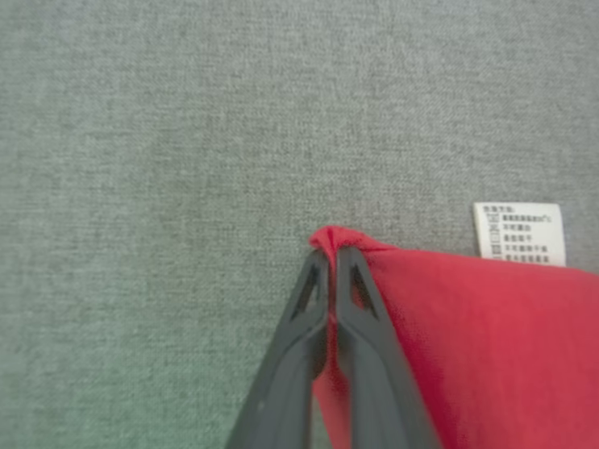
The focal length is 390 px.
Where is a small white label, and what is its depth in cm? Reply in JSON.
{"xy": [518, 226], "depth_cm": 11.1}
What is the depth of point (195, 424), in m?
0.092
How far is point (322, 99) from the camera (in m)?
0.112
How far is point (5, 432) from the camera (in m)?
0.088
